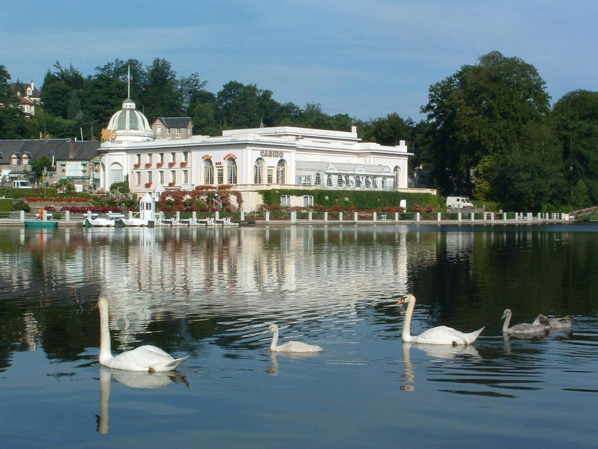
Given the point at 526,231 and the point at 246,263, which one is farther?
the point at 526,231

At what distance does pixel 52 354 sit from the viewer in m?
14.5

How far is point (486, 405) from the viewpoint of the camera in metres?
11.1

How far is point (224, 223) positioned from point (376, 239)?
68.9 ft

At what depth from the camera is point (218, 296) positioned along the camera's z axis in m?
21.8

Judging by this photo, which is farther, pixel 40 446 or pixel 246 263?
pixel 246 263

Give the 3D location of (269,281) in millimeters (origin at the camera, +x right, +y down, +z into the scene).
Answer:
(-957, 1826, 25781)

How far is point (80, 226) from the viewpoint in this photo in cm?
6681

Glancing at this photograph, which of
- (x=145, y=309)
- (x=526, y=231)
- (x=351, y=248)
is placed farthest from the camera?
(x=526, y=231)

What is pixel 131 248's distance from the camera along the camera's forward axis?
4075 cm

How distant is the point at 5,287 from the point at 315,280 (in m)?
9.63

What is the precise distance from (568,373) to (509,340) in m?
2.91

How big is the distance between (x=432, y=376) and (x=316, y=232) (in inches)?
1930

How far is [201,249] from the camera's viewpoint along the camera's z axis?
4059 cm

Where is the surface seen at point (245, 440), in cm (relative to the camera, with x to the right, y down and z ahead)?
(-66, 265, 981)

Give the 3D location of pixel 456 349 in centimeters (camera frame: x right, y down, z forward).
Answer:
(289, 231, 1469)

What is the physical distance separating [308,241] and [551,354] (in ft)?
114

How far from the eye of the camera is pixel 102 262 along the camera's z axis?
1258 inches

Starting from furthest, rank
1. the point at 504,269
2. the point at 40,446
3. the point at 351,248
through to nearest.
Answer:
the point at 351,248
the point at 504,269
the point at 40,446

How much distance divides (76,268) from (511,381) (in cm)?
2064

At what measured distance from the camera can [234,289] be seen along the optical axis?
76.7 feet

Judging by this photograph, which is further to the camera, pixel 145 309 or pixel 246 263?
pixel 246 263

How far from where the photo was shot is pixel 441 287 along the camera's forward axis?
25141 millimetres
